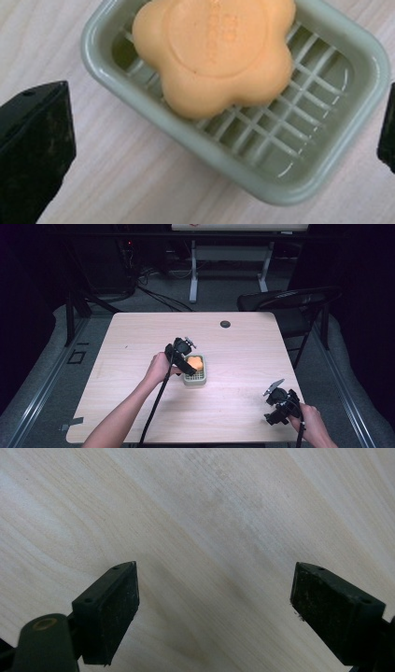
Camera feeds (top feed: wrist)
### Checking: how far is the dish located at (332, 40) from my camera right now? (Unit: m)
Maybe 0.147 metres.

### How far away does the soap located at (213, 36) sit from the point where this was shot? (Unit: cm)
Roughly 11.8 centimetres.

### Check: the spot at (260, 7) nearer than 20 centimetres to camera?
Yes.

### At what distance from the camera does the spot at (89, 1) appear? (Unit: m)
I'd say 0.180 metres.

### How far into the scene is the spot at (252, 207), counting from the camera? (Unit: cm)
Approximately 17.0 centimetres.

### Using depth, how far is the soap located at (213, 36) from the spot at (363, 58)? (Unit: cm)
6.9 centimetres

